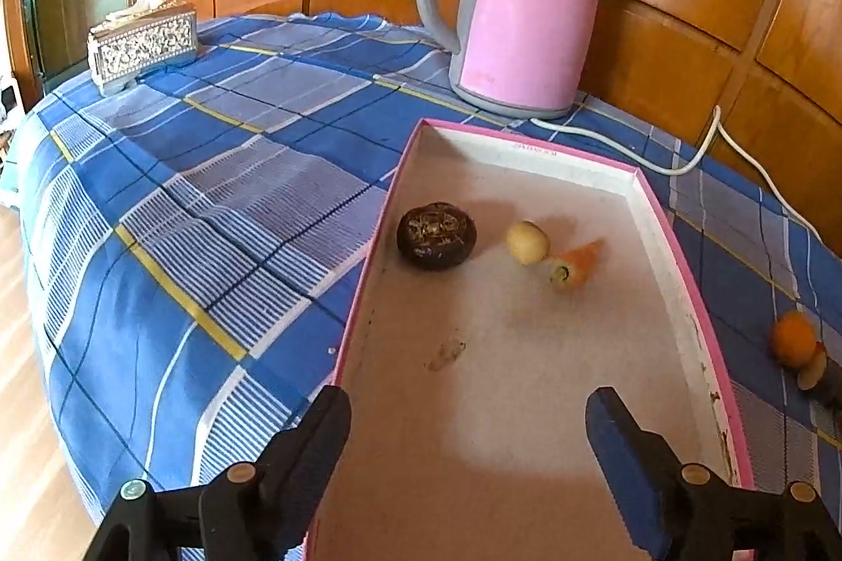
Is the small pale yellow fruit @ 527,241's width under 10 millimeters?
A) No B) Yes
A
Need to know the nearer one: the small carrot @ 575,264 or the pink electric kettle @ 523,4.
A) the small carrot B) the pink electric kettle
A
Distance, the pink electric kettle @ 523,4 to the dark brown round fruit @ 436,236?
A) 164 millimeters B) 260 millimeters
B
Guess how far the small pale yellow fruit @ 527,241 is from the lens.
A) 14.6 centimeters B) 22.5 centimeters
B
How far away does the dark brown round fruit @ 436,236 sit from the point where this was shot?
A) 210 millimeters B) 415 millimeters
A
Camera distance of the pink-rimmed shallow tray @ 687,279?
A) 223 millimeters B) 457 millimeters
A
